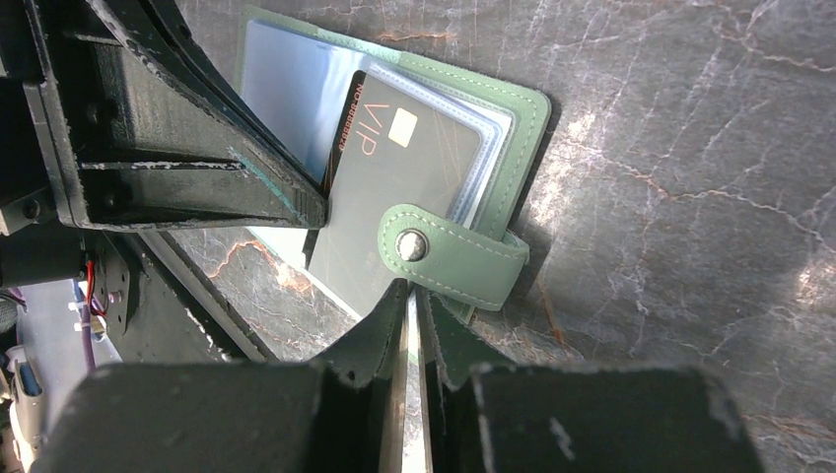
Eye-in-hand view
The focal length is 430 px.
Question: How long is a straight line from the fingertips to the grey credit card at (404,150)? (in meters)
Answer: approximately 0.047 meters

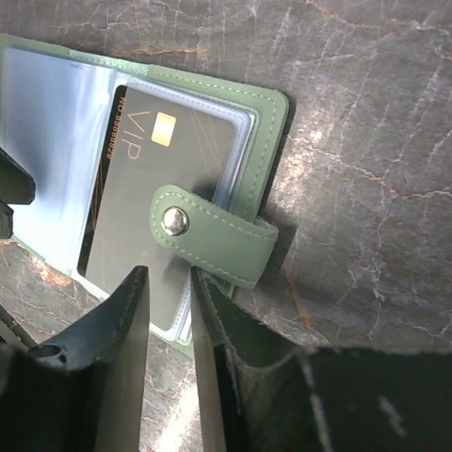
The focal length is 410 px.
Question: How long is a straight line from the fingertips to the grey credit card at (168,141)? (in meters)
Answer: approximately 0.049 meters

